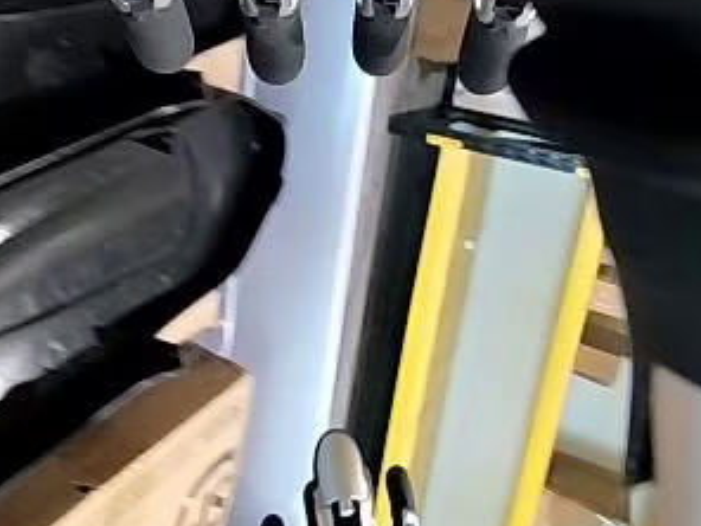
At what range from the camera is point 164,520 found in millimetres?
504

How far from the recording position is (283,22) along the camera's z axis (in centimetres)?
17.3

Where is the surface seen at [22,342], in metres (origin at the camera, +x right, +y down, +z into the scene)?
(-0.175, 0.042, 0.388)

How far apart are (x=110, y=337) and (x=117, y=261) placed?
0.163ft

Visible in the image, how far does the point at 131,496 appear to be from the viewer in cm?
46.0

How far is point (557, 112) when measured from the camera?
0.219ft

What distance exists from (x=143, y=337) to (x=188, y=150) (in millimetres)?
123

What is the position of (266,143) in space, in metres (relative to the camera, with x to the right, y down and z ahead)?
(-0.059, -0.084, 0.511)

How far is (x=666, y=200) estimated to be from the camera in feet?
0.201

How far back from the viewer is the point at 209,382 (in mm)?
530

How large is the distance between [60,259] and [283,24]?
26.3cm

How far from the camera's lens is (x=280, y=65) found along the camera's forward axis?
7.38 inches

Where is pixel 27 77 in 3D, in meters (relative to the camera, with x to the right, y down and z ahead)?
(-0.162, -0.094, 0.361)

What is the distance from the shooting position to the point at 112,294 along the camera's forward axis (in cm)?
43.1

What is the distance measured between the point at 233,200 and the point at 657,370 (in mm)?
444

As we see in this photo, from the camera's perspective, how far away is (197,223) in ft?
1.562
